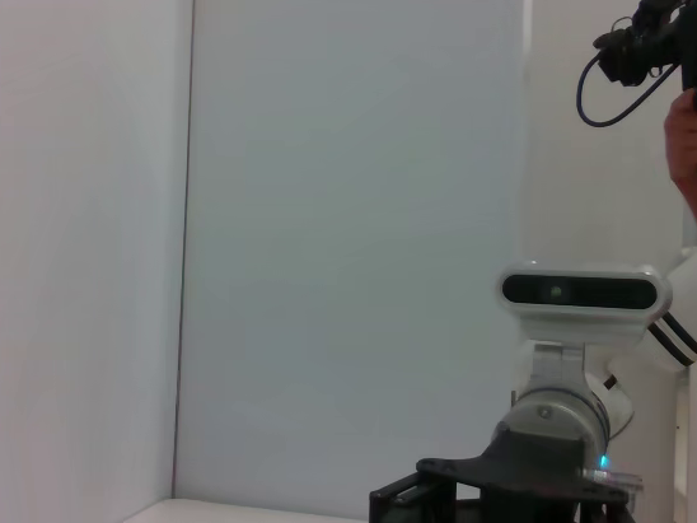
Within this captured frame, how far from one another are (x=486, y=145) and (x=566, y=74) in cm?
76.2

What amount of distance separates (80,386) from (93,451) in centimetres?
7.0

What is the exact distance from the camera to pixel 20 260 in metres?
0.615

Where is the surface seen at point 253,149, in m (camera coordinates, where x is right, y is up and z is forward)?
(-0.110, 0.130, 0.892)

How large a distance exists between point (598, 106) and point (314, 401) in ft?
2.978

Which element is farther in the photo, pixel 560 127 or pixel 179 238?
pixel 560 127

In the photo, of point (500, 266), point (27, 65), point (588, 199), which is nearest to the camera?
point (27, 65)

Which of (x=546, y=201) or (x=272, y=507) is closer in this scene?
(x=272, y=507)

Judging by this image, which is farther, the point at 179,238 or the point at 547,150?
the point at 547,150

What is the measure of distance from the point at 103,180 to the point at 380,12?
35.5cm

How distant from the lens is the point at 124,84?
0.770 m

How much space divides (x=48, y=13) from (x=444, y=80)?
40.3cm

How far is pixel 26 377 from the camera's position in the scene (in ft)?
2.052

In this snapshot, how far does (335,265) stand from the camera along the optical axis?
86.3 centimetres

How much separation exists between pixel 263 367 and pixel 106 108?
331 millimetres

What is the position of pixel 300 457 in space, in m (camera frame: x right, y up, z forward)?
(-0.053, -0.219, 0.865)

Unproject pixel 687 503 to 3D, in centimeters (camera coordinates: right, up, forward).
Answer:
(63.6, -45.5, 149.7)

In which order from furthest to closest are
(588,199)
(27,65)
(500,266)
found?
(588,199), (500,266), (27,65)

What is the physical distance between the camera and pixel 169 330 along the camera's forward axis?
876mm

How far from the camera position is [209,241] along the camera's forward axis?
90.0 cm

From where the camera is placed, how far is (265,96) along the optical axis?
2.922ft

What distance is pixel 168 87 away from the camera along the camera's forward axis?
864mm

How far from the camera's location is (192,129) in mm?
912
